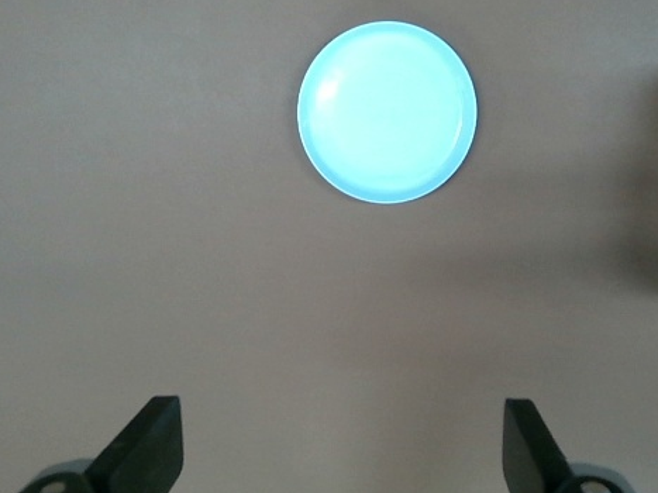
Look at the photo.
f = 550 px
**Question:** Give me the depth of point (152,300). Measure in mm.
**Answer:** 648 mm or so.

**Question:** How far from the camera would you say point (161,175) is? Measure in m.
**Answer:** Looks like 0.614 m.

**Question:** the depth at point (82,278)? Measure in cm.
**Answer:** The depth is 65.0 cm.

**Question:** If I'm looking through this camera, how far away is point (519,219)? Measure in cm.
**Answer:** 58.6 cm, roughly.

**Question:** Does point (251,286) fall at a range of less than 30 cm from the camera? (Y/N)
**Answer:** N

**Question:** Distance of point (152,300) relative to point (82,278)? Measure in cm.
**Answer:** They're about 8.4 cm apart.

